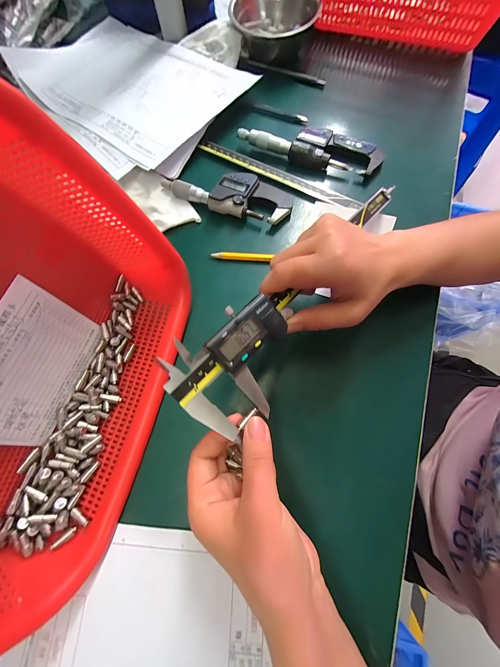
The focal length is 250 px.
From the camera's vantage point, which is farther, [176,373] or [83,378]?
[83,378]

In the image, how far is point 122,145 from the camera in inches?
12.78

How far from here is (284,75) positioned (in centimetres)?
37.4

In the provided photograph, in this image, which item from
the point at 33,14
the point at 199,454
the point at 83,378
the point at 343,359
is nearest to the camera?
the point at 199,454

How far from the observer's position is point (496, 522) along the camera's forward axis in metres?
0.18

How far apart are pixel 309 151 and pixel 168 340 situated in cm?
28.4

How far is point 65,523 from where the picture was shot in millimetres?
204

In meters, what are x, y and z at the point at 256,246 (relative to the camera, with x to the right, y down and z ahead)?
(0.007, -0.102, 0.298)

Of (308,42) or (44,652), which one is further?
(308,42)

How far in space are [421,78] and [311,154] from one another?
0.807 feet

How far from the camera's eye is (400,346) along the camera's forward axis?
25.7 cm

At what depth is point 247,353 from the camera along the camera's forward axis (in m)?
0.18

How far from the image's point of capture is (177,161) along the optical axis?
33.1cm

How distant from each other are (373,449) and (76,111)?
0.57 meters

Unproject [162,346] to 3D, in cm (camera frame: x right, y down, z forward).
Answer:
(-8.8, 1.3, 25.3)

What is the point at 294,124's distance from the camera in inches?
13.86

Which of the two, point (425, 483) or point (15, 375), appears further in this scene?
point (425, 483)

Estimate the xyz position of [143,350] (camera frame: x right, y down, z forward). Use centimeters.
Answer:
(-10.8, 1.7, 25.8)

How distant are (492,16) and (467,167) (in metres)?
0.97

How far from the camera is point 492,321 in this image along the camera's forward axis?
0.53 m

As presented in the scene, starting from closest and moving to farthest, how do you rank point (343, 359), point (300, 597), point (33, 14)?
point (300, 597), point (343, 359), point (33, 14)

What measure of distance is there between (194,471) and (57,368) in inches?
5.76

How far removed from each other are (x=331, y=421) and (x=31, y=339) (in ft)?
0.89
